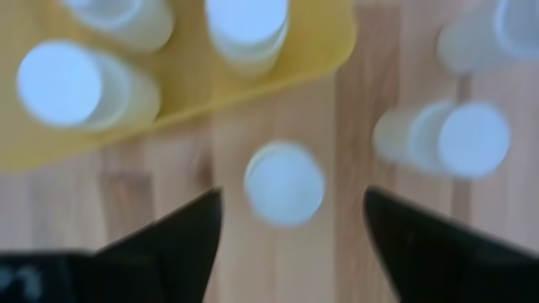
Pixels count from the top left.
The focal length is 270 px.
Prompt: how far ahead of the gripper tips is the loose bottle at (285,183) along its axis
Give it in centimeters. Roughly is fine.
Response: 2 cm

